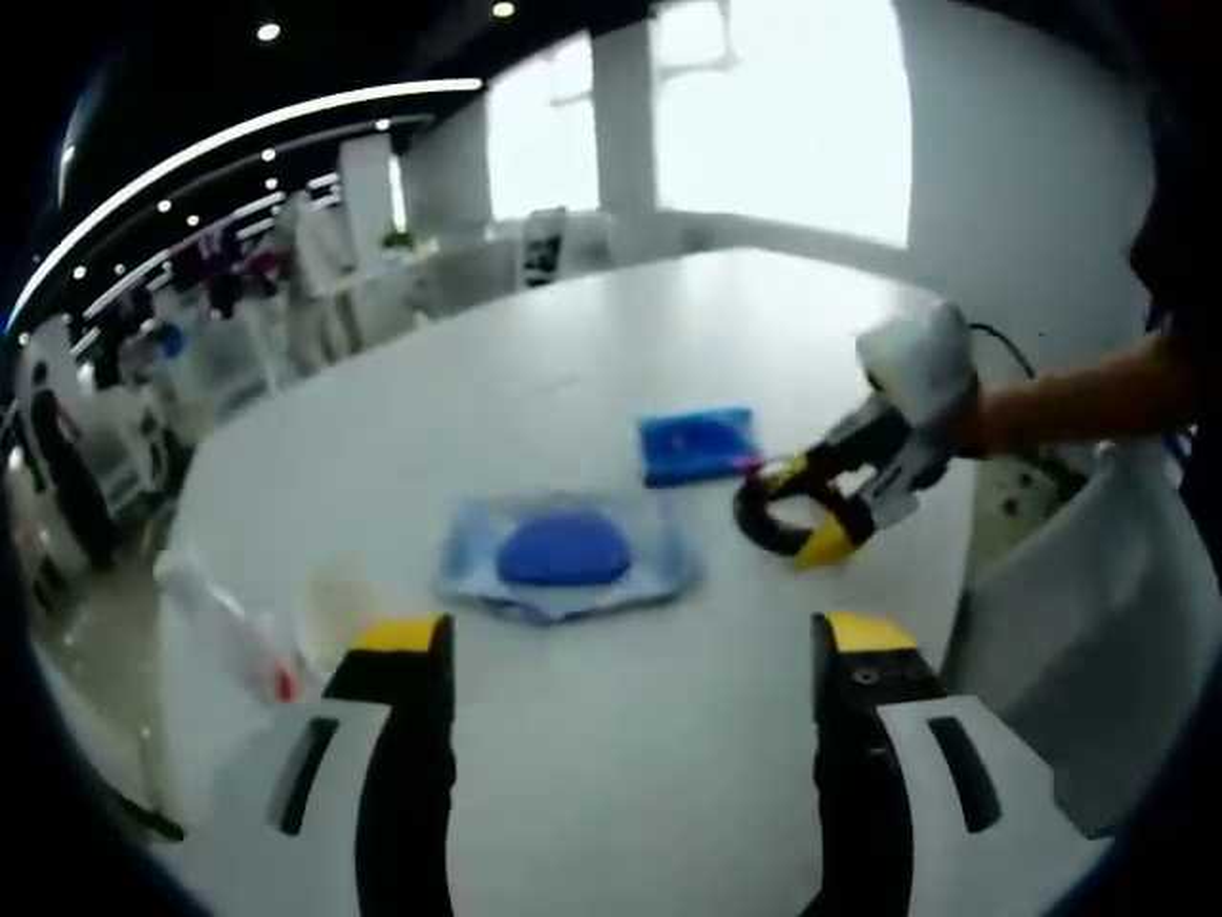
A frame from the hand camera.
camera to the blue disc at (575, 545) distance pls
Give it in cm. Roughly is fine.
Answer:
33
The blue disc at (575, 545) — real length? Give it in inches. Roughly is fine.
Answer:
4
